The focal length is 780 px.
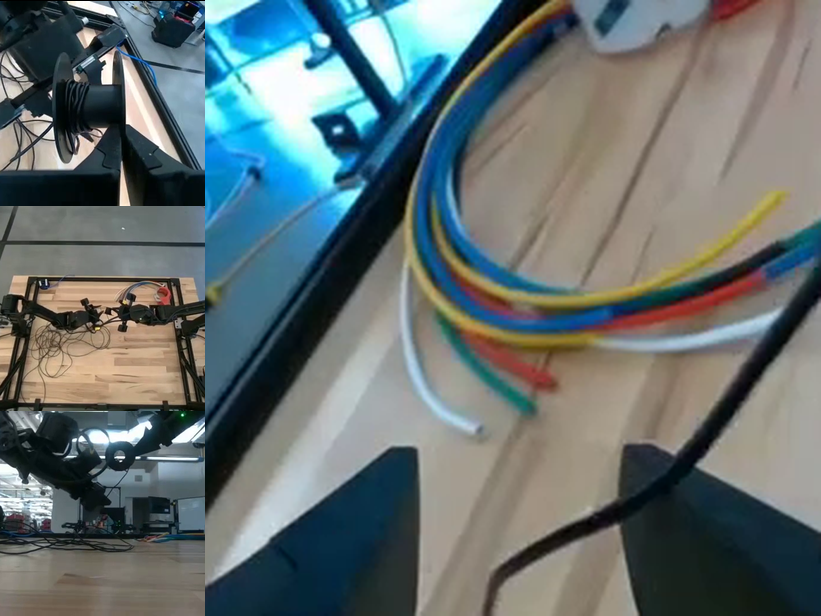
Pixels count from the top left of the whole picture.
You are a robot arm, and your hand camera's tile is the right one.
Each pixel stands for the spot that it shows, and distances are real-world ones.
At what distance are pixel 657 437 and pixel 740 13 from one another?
0.893ft

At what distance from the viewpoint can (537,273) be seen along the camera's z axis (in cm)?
34.2

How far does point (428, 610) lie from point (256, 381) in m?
0.171

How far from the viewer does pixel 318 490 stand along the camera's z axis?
0.305 meters

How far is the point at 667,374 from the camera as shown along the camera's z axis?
0.265 m

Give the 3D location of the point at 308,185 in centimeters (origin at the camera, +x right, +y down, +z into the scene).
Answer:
(-82.4, -49.0, 307.5)

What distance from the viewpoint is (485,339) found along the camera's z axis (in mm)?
320

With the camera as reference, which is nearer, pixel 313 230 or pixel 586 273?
pixel 586 273

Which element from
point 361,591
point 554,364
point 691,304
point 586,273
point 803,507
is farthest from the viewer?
point 586,273

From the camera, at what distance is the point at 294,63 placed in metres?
4.294

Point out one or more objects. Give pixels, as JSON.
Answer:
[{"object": "cord", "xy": [815, 283]}]

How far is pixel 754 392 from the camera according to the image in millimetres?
243

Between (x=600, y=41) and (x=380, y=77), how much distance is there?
2.775 meters

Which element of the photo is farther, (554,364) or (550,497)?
(554,364)

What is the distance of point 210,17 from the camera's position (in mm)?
4423

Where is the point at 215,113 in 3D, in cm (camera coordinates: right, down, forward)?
(-175.3, -114.1, 447.1)

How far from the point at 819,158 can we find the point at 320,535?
0.281 metres

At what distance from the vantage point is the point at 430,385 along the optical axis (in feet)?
1.052
